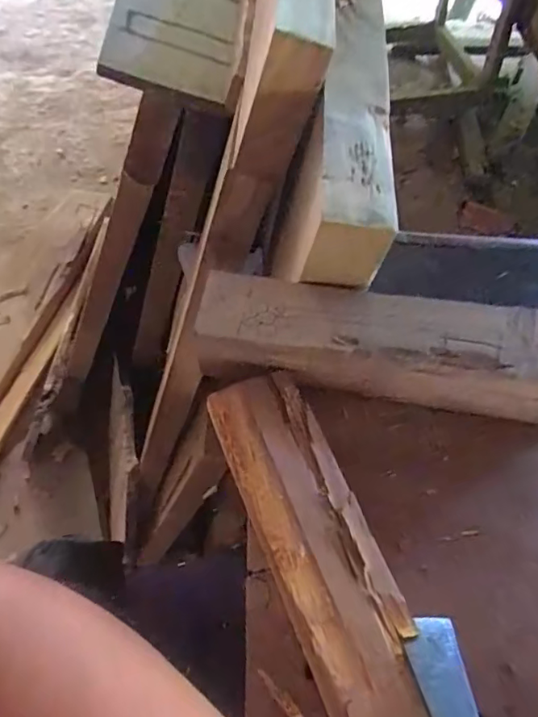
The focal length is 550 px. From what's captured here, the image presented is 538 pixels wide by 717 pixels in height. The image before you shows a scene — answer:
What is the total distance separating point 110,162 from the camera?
1498 millimetres

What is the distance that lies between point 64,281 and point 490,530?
3.681 feet

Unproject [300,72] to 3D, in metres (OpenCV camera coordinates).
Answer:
(0.017, -0.154, 0.304)

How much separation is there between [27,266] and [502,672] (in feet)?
4.098

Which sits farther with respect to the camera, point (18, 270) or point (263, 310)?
point (18, 270)

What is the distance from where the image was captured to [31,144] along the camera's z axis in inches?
61.31

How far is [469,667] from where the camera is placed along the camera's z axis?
23.8 centimetres

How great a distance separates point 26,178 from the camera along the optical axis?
1452mm

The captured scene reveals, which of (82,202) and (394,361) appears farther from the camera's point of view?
(82,202)

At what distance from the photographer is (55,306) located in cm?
115.7

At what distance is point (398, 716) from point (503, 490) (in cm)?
12.2

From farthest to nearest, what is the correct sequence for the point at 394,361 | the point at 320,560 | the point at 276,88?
the point at 276,88, the point at 394,361, the point at 320,560

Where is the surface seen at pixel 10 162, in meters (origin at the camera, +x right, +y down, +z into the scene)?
(-0.697, -0.527, 1.473)

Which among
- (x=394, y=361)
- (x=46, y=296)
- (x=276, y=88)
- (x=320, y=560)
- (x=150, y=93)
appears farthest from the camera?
(x=46, y=296)

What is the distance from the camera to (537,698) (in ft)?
0.761

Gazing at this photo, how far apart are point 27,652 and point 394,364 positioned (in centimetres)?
20.8

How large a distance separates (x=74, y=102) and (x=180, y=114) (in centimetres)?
142.6

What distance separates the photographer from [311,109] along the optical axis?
1.074 ft

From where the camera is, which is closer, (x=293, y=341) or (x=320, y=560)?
(x=320, y=560)

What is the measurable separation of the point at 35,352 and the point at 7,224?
1.436 ft

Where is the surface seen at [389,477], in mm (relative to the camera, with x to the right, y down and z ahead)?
(61, 61, 282)

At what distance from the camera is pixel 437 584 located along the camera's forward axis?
0.258 meters

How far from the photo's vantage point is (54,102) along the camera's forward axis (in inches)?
66.90
